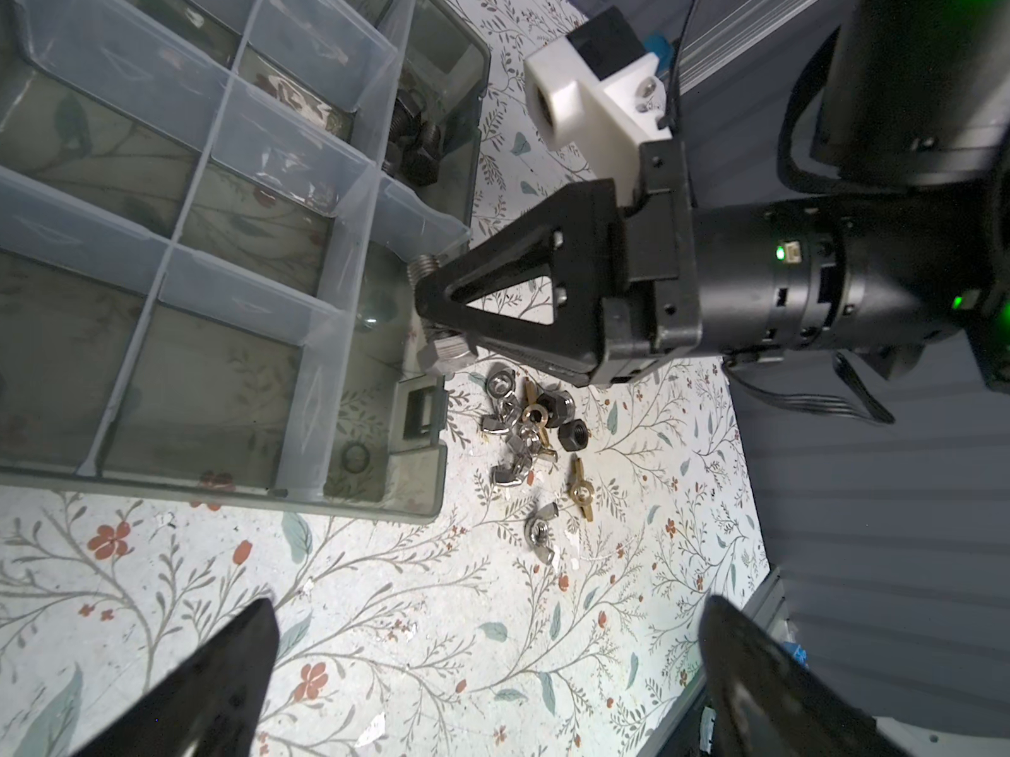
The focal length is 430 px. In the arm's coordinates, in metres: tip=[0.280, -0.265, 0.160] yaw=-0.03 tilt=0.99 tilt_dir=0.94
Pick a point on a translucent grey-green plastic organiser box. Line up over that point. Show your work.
Translucent grey-green plastic organiser box: at (173, 382)
Spot straight below the gripper: (278, 570)
Error right in the image ~ -0.053 m
Error up in the image ~ 0.074 m
Image right, in the arm's axes = (cos(yaw), sin(yaw)) = (cos(-0.03), sin(-0.03)) = (1.000, -0.030)
Image up, in the arm's axes = (-sin(yaw), cos(yaw)) = (0.030, 1.000)
Move = error right * image right + error up * image up = -0.053 * (1.000, -0.030) + 0.074 * (0.030, 1.000) = (-0.051, 0.076) m
Target = tip + move = (0.280, -0.265) + (-0.051, 0.076) = (0.229, -0.189) m
Length of the move = sqrt((-0.051)**2 + 0.076**2) = 0.092 m
Lined up already (within 0.02 m)? 0.092 >= 0.02, so no
